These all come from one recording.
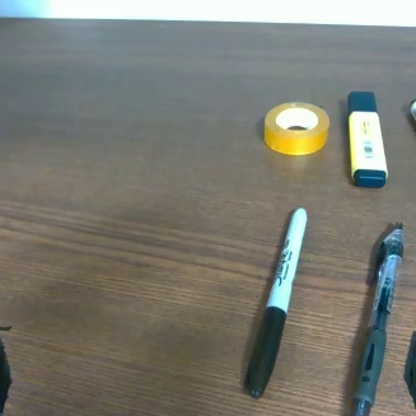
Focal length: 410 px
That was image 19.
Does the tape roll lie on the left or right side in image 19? Right
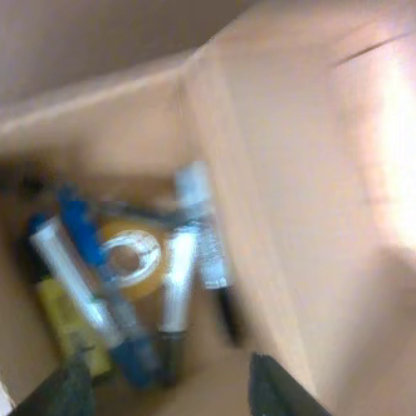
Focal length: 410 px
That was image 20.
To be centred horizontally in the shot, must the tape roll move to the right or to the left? Right
